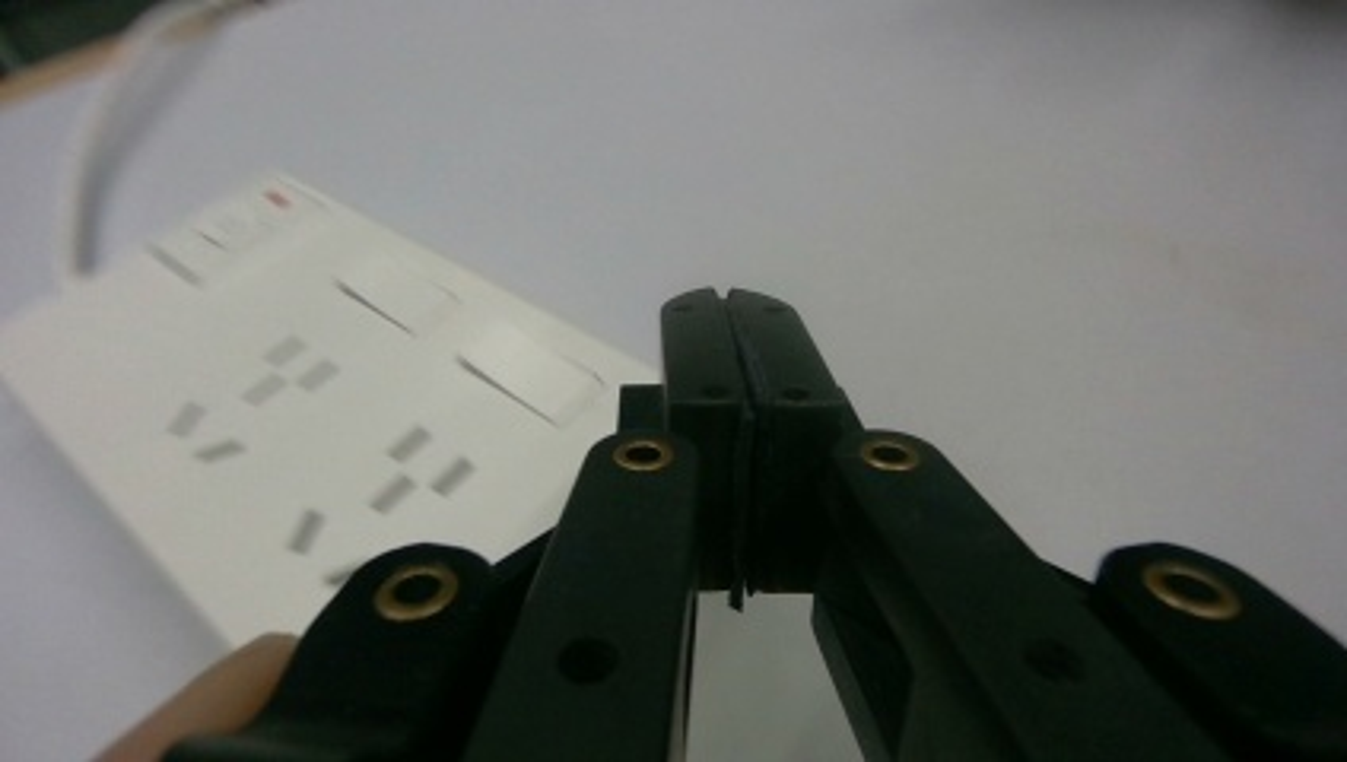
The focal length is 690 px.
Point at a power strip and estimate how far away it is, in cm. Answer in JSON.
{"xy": [316, 404], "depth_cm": 14.1}
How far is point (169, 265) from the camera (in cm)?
17.5
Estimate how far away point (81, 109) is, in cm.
29.2
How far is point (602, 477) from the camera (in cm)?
7.5
